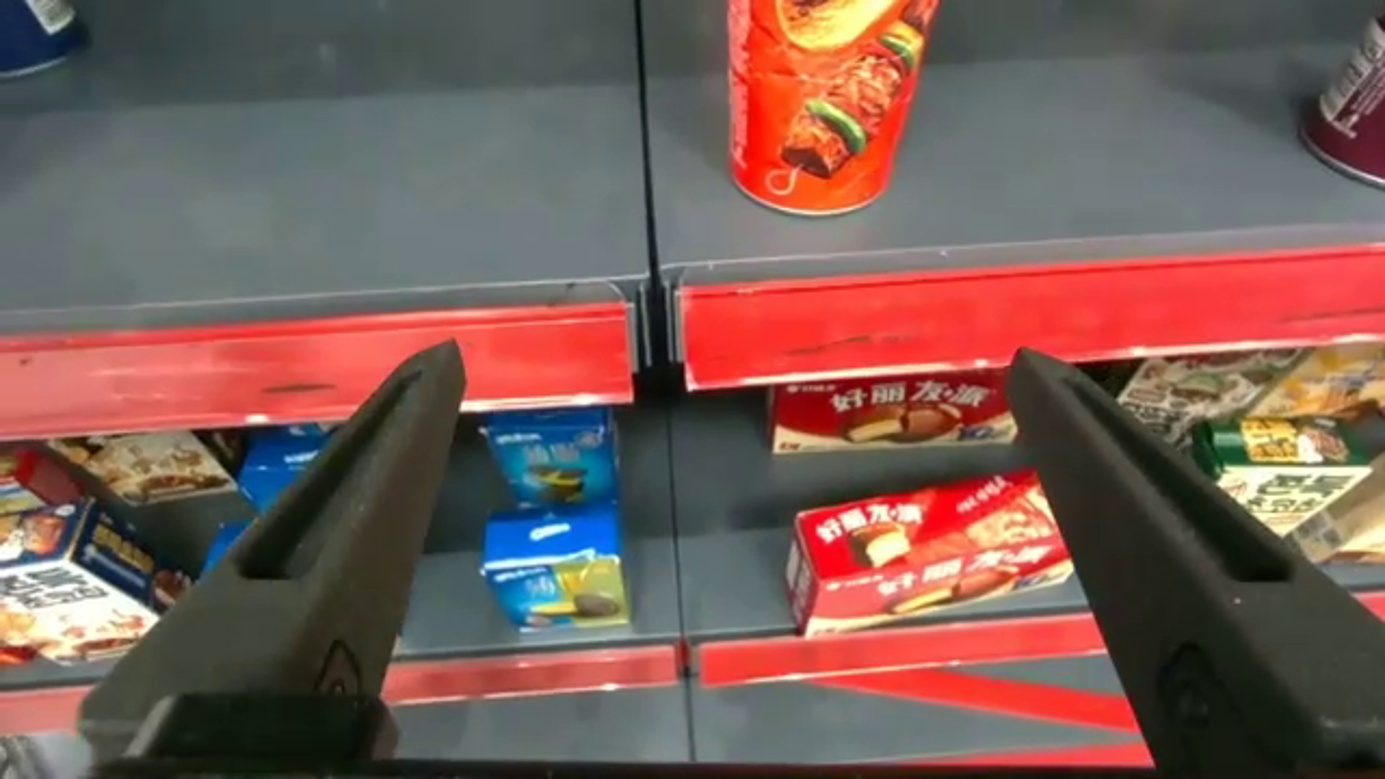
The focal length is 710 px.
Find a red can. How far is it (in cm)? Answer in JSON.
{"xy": [825, 53], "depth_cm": 23.3}
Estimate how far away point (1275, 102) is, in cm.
31.9
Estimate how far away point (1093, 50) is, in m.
0.350
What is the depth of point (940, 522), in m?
0.541
